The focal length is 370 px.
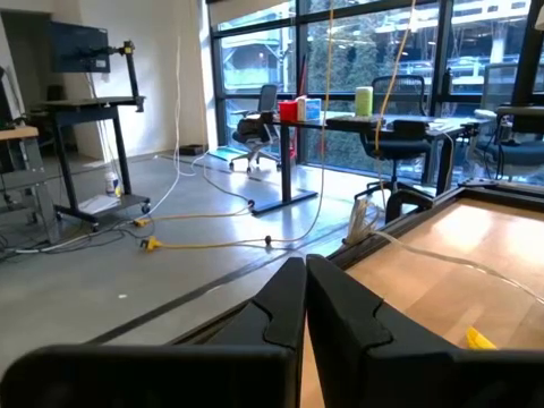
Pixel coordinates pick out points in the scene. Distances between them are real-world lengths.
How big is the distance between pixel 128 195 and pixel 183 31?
8.723ft

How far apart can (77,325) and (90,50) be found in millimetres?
1749

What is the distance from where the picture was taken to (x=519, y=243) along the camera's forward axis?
54.8cm

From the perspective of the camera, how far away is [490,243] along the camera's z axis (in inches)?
21.81

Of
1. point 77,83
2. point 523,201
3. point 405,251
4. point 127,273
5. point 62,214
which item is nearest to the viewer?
point 405,251

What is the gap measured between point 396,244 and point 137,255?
200.2 centimetres

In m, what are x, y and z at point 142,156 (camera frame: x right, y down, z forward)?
(-1.719, -0.621, 4.816)

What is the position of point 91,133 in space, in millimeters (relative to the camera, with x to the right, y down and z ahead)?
(-2238, -875, 4477)

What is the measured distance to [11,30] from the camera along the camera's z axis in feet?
13.11

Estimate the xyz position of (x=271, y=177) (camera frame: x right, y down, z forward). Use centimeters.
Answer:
(-0.9, -27.9, 388.1)

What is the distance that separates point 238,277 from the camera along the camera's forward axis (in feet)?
6.50

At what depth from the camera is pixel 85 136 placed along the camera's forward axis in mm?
4642

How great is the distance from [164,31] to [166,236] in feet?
10.70

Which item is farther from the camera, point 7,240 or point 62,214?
point 62,214

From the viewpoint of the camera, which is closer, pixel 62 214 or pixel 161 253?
pixel 161 253

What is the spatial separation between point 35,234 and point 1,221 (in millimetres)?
434

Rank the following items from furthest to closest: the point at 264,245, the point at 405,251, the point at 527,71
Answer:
the point at 264,245
the point at 527,71
the point at 405,251

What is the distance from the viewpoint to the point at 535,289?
43.2cm

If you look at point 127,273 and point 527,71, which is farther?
point 127,273

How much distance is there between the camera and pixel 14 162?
2.25 meters

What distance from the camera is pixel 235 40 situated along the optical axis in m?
4.53

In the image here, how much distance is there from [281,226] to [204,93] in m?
2.81

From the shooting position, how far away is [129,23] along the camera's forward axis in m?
4.33
